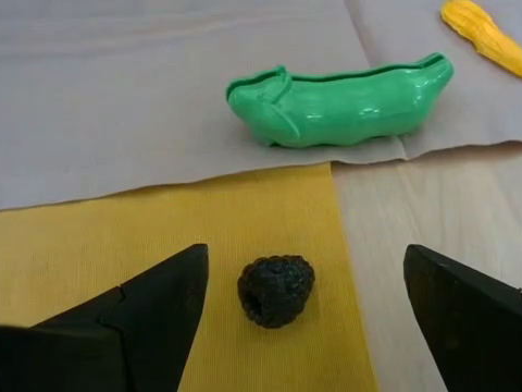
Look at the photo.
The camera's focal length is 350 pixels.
<question>What are the coordinates, in mm, of the small dark berry in a camera-centered frame with axes x right, y down, z forward?</question>
<answer>(0, 28, 112)</answer>
<question>How far and in which direction is the green pea pod from the gripper's fingertips? Give it as x, y, z in mm using camera axes x right, y down, z forward.</question>
<answer>(15, -58, 31)</answer>
<question>Please provide the x, y, z coordinates, in mm, of the yellow corn in a frame centered at the closed fingertips of the gripper and aligned with the camera (x right, y down, z forward).</question>
<answer>(105, -106, 80)</answer>
